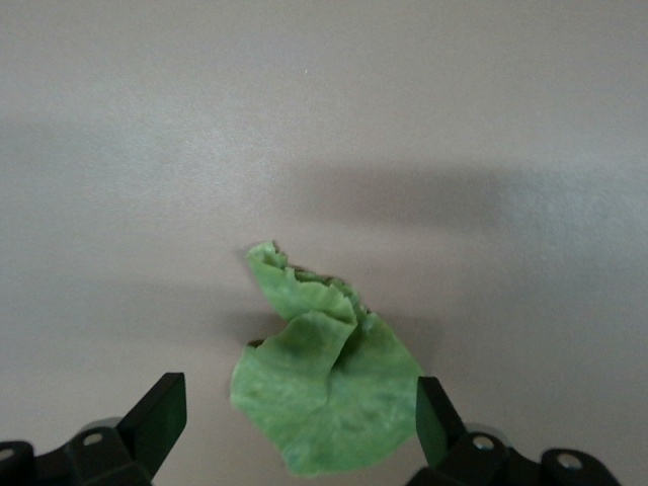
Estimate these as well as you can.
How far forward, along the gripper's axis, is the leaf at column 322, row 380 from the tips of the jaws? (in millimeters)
57 millimeters in the pointing direction.

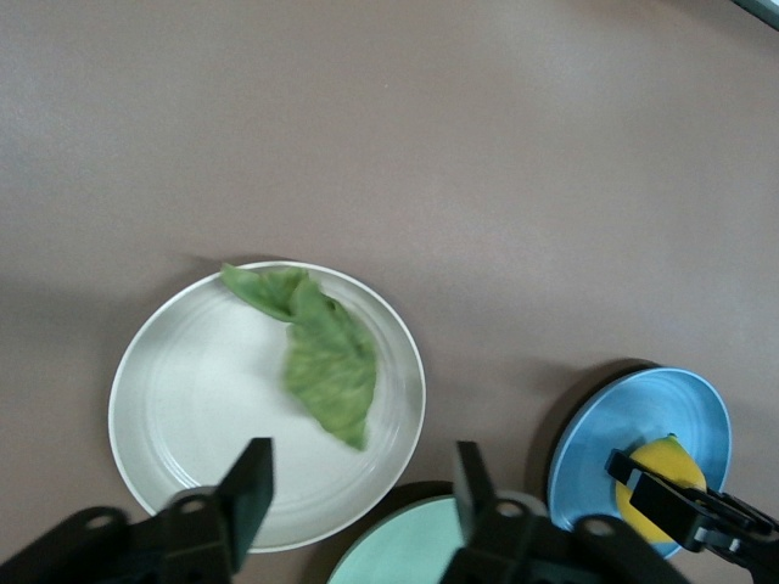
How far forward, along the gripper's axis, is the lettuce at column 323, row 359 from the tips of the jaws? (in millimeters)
136 millimeters in the pointing direction.

